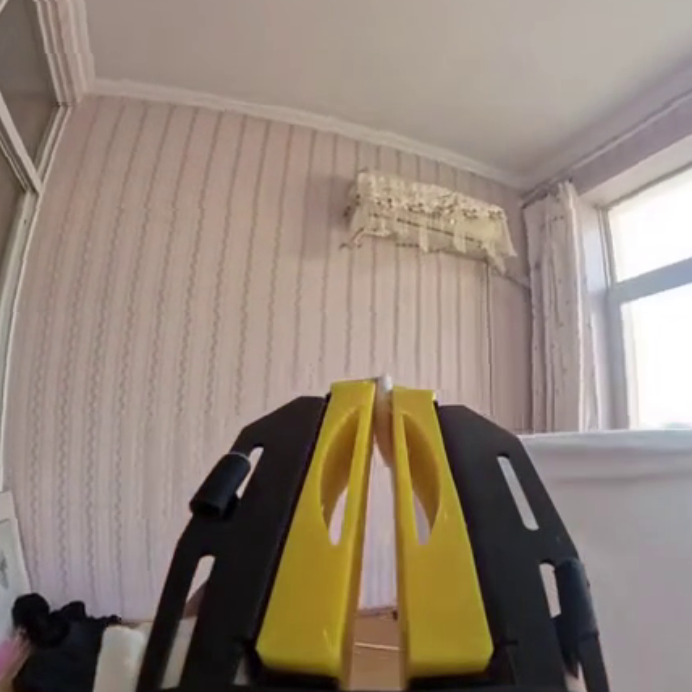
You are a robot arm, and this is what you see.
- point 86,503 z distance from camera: 1.80 meters.
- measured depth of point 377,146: 2.59 meters.
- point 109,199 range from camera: 2.05 meters.
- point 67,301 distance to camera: 1.92 meters.
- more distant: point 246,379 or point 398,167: Point 398,167.
